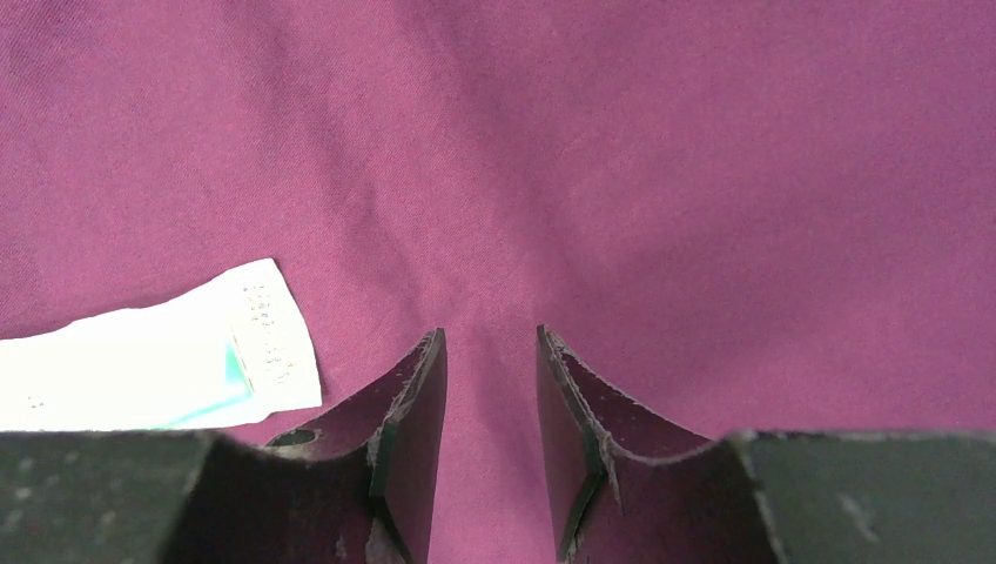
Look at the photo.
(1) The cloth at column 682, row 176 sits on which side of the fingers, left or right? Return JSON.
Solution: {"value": "right"}
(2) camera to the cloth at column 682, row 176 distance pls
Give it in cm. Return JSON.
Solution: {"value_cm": 19}
